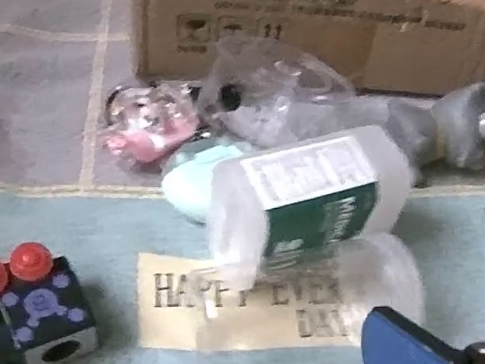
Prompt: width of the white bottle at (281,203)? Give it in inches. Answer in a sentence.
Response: From the image, the width of the white bottle at (281,203) is estimated at 1.9 in.

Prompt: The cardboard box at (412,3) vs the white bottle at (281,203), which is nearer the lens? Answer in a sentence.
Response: Comparing how far the cardboard box at (412,3) and the white bottle at (281,203) are from the camera, the nearer is the white bottle.

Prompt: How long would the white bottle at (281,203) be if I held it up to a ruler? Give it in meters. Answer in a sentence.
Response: The maximum extent of the white bottle at (281,203) is roughly 0.100 m.

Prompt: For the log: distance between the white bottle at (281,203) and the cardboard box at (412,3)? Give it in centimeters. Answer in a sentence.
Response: distance from the white bottle at (281,203) to the cardboard box at (412,3) is roughly 18.3 cm

